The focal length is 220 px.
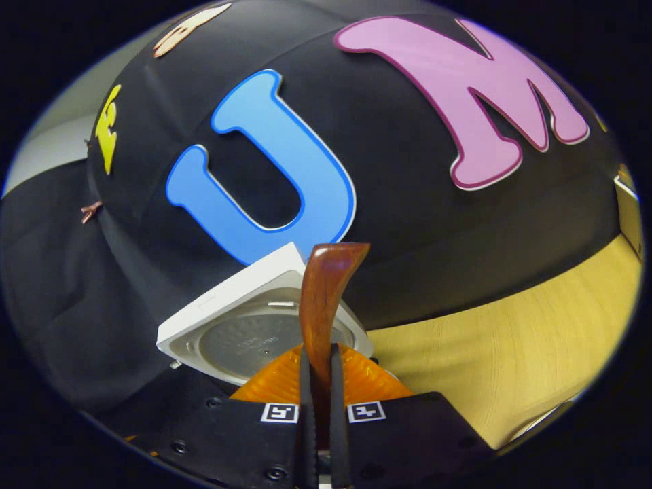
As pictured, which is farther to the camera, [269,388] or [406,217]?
[406,217]

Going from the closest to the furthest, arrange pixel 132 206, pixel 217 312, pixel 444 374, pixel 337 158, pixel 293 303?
pixel 217 312 < pixel 293 303 < pixel 337 158 < pixel 444 374 < pixel 132 206

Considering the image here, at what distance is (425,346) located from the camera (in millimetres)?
413

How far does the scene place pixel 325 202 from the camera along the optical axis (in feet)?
0.929

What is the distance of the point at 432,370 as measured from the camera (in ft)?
1.109

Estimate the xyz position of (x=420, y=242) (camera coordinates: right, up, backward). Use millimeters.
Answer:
(141, 5, -303)

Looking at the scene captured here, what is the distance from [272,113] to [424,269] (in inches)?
13.80

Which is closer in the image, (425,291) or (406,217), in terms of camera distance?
(406,217)

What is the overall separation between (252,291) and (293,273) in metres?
0.034

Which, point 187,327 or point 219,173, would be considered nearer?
point 187,327

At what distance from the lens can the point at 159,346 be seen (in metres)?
0.159

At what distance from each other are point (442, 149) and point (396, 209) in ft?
0.362

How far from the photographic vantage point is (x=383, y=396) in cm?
7.1

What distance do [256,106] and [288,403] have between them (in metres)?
0.322

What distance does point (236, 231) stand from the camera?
344 mm

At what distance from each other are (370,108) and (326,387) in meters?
0.292

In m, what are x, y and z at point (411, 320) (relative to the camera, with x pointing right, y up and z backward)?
(0.208, -0.206, -0.463)

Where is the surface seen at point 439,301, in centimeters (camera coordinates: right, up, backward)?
(24.2, -13.3, -40.0)

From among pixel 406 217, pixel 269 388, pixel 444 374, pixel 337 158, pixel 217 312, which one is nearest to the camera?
pixel 269 388

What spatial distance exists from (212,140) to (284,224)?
7.35 inches

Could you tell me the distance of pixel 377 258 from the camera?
33.7 centimetres

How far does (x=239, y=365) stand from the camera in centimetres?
22.5

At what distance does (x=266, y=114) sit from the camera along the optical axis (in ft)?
0.717
